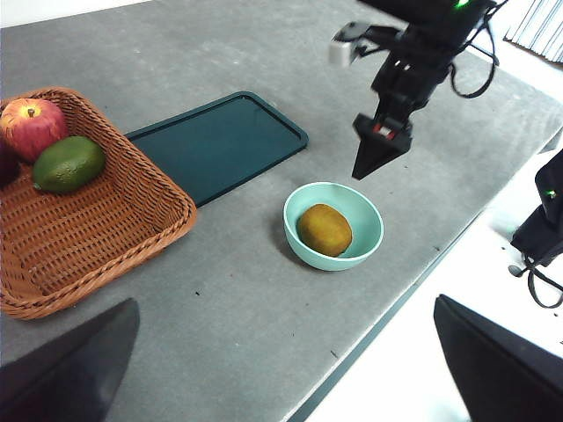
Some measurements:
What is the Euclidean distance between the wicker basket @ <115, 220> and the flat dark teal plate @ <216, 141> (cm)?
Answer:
Just about 19.8 centimeters.
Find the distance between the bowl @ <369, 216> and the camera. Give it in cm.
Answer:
I'd estimate 49.7 centimeters.
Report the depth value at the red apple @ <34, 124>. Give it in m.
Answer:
Close to 0.448 meters.
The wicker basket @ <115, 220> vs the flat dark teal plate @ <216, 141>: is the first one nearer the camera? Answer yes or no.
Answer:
yes
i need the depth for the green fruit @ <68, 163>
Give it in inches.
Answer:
I'd estimate 17.5 inches.
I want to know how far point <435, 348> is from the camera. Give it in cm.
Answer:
Its depth is about 44.1 centimeters.
